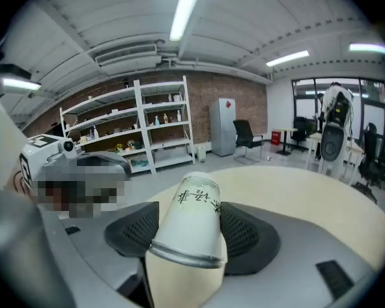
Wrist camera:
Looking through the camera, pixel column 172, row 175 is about 2.1 m away.
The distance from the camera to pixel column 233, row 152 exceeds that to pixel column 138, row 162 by 0.5 m.
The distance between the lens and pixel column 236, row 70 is 2.4 m.
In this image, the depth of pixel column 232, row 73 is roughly 2.6 m.
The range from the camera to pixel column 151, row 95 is 2.3 m.
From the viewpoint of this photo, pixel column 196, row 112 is 2.8 m away.
